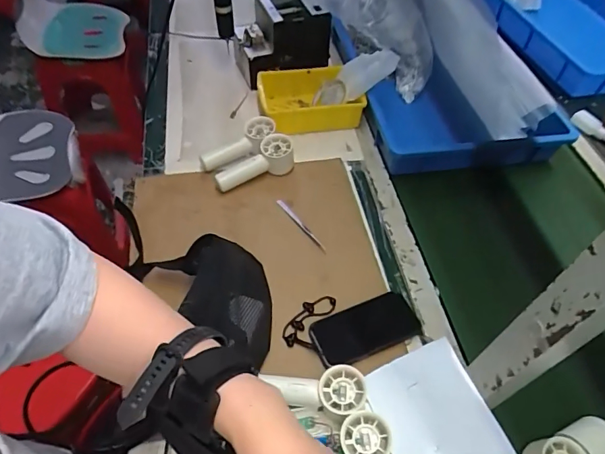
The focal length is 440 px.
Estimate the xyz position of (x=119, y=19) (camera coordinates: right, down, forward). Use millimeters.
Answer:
(-619, -701, 1487)

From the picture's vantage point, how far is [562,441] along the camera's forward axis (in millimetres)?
516

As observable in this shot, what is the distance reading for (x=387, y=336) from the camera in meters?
0.616

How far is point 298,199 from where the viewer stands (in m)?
0.766

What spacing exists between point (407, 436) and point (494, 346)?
16.6 cm

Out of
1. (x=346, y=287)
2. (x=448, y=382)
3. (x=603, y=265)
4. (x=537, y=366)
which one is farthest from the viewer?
(x=346, y=287)

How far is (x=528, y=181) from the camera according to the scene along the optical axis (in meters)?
0.921

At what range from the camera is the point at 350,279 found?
0.668m

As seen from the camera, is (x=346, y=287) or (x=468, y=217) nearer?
(x=346, y=287)

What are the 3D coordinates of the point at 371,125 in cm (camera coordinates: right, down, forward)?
(13.3, -19.6, 85.5)

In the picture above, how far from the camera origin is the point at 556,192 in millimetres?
940

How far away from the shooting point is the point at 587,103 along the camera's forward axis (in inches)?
39.84

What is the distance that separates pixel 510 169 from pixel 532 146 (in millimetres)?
77

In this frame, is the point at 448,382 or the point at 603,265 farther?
the point at 448,382

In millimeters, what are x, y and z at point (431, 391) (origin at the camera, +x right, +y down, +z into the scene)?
(158, 201, 537)

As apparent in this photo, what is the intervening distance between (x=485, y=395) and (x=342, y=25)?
2.532 ft

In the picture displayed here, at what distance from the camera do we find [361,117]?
2.823 feet

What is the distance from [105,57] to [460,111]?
3.677ft

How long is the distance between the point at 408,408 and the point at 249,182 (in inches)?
17.22

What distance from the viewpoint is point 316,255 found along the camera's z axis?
2.286ft

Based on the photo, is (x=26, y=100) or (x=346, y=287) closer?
(x=346, y=287)

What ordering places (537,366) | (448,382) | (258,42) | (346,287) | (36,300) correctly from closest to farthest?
(36,300)
(537,366)
(448,382)
(346,287)
(258,42)

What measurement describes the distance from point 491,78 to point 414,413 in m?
0.768
